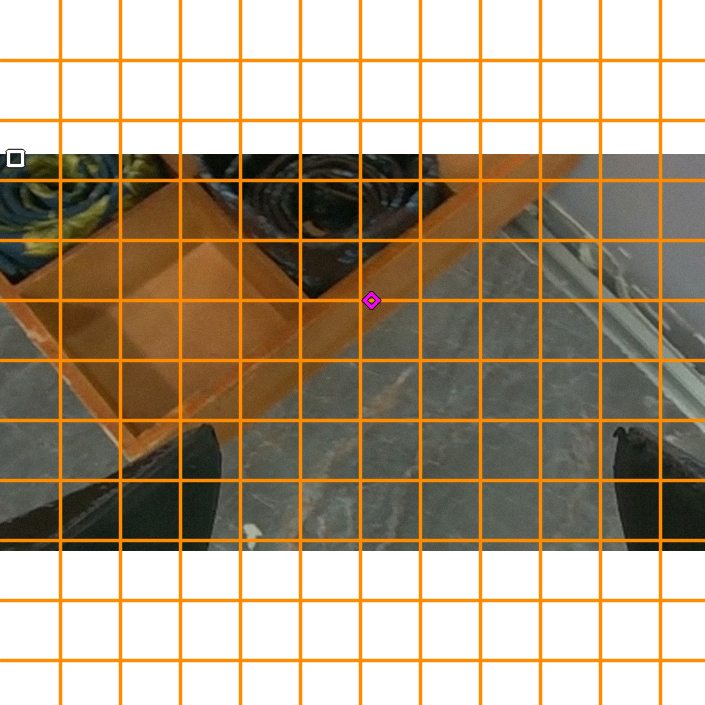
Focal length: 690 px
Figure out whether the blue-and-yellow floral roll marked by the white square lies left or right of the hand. left
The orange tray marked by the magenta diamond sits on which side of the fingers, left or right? left
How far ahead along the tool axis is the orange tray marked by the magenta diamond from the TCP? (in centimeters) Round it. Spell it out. thirteen centimetres
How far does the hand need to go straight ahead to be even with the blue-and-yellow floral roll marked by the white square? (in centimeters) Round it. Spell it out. eighteen centimetres
